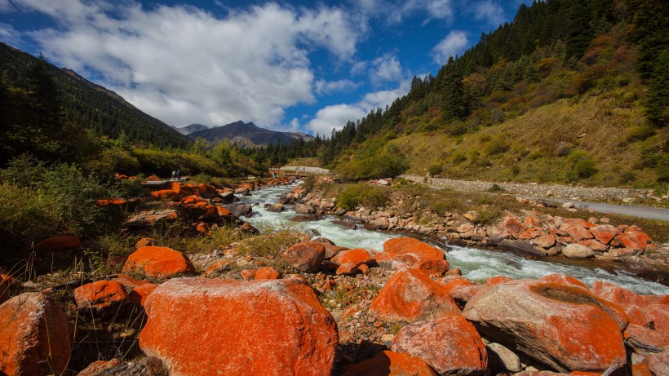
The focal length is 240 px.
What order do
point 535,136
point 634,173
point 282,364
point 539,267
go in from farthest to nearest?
point 535,136 → point 634,173 → point 539,267 → point 282,364

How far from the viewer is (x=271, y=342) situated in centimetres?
215

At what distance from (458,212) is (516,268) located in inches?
220

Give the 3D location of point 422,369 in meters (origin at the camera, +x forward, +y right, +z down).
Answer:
(2.55, 0.92, 1.91)

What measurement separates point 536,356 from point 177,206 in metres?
12.3

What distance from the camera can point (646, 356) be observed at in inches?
128

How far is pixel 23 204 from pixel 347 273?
8612 mm

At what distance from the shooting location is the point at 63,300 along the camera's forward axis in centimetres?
350

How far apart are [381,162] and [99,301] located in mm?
36576

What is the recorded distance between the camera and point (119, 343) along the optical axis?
9.81 ft

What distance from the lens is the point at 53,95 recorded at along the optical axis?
1989 centimetres

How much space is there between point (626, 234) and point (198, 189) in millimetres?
25441

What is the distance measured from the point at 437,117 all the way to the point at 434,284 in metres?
56.0

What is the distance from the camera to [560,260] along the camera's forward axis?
10.0 meters

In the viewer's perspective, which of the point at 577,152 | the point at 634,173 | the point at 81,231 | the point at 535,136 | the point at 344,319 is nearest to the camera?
the point at 344,319

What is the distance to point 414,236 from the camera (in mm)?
13719

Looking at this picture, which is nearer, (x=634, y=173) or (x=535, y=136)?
(x=634, y=173)

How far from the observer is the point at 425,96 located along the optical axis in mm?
78188

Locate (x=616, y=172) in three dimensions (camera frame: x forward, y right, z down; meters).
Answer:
(18.47, 21.52, -1.18)

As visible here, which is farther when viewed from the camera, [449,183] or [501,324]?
[449,183]

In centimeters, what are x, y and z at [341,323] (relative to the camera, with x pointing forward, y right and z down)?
(420, 12, 235)

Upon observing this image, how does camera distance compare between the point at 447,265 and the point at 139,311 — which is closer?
the point at 139,311

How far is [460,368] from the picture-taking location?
276 centimetres
